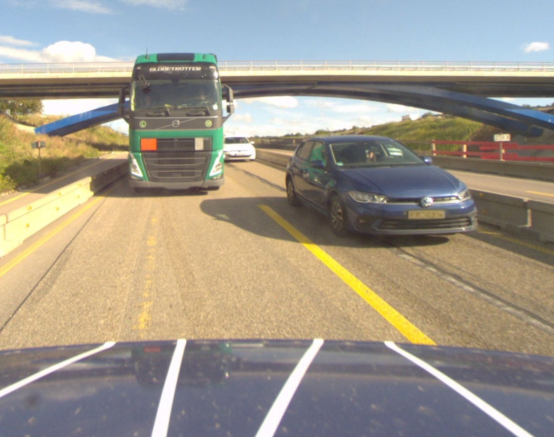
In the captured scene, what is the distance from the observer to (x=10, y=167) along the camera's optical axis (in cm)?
1194

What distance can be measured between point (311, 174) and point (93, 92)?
4148cm

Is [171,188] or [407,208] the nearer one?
[407,208]

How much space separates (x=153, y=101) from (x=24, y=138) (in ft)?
60.8

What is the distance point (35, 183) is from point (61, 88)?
1180 inches

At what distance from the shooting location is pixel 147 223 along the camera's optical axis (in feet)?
24.7

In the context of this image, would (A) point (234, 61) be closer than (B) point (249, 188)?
No

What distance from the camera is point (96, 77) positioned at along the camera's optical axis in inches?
1349

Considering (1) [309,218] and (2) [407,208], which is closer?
(2) [407,208]

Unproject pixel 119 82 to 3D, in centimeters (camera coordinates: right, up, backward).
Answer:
(-1568, 1341, -3697)

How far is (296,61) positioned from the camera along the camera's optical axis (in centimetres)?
3921

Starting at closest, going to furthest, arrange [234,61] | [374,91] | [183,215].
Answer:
1. [183,215]
2. [234,61]
3. [374,91]

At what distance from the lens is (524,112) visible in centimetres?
4877

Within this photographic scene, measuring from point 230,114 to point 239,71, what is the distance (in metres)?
29.8

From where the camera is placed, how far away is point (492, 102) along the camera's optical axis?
47678mm

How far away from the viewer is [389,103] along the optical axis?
5262cm

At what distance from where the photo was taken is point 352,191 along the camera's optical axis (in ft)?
21.8

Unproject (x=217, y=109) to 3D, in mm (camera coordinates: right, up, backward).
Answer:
(-1507, 2745, -10058)

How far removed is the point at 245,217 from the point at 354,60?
121 feet

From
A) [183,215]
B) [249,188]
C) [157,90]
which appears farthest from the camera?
[249,188]

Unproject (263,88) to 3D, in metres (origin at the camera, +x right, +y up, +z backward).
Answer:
(-1.42, 13.39, -41.36)

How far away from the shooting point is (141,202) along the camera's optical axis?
9707mm

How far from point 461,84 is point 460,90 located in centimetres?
633
